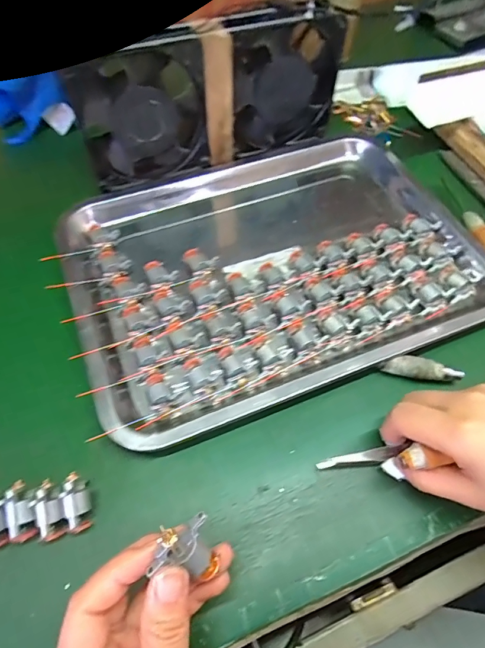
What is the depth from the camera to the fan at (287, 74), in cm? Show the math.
Opposite edges: (282, 9), (282, 147)
Real size across the view ≈ 14.1 cm
Size in pixels = 147 − 9 = 138 px
Focal length ≈ 400 px
Distance from the camera = focal length × real size ÷ size in pixels = 400 × 14.1 ÷ 138 = 40.9 cm
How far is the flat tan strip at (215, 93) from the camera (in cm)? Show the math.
Opposite edges: (215, 20), (224, 164)
Real size across the view ≈ 13.9 cm
Size in pixels = √((224 − 215)² + (164 − 20)²) = 144 px
Distance from the camera = focal length × real size ÷ size in pixels = 400 × 13.9 ÷ 144 = 38.6 cm
